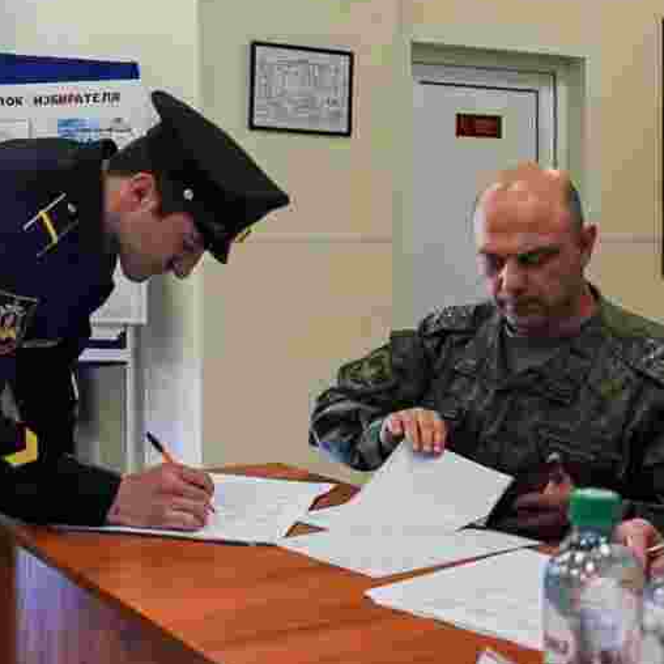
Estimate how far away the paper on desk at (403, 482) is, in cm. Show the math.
Opposite edges: (317, 514), (488, 516)
Real size: about 26.1 cm
Size in the image = sqrt((488 - 317)^2 + (516 - 514)^2) = 171 px
Focal length: about 1160 px
Distance from the camera = focal length * real size / size in the image = 1160 * 26.1 / 171 = 177.1 cm
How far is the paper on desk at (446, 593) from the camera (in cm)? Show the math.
Opposite edges: (367, 592), (541, 643)
Real size: about 21.1 cm
Size in the image = sqrt((541 - 367)^2 + (643 - 592)^2) = 181 px
Distance from the camera = focal length * real size / size in the image = 1160 * 21.1 / 181 = 135.2 cm
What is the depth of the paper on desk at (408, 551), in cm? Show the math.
Opposite edges: (282, 545), (536, 545)
Real size: about 35.3 cm
Size in the image = 536 - 282 = 254 px
Distance from the camera = focal length * real size / size in the image = 1160 * 35.3 / 254 = 161.2 cm
